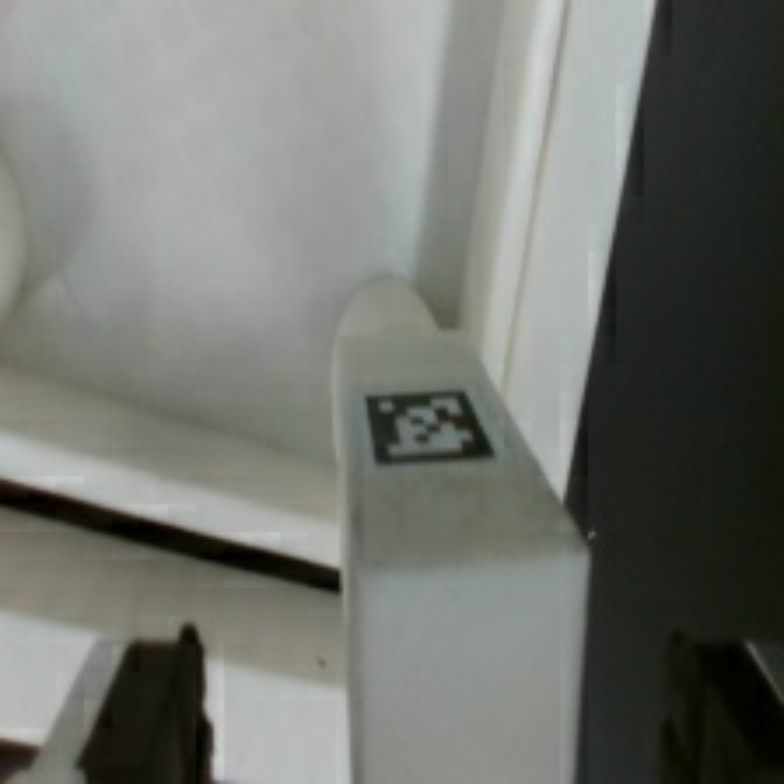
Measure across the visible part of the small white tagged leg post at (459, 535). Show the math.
Physical size ≈ 3.0 cm
Edge pixels: (345, 540), (576, 531)
Apparent size = √((576 - 345)² + (540 - 531)²) = 231 px
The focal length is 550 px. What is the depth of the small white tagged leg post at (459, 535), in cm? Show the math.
Depth = focal length · physical size / apparent size = 550 · 3.0 / 231 = 7.1 cm
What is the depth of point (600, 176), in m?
0.135
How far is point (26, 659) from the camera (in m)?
0.136
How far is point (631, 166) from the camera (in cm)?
16.7
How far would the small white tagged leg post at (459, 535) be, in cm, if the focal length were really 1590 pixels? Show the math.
Depth = focal length · physical size / apparent size = 1590 · 3.0 / 231 = 20.6 cm
